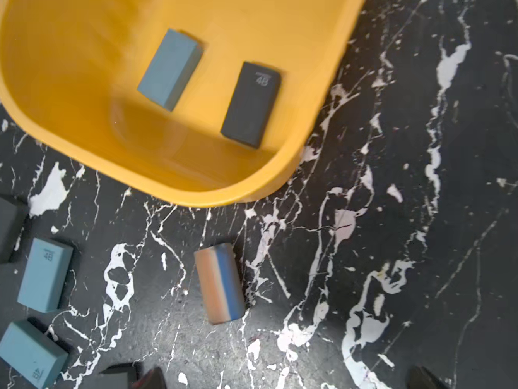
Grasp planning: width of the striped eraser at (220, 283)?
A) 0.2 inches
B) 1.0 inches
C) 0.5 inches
B)
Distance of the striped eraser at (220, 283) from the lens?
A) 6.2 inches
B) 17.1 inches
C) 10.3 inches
A)
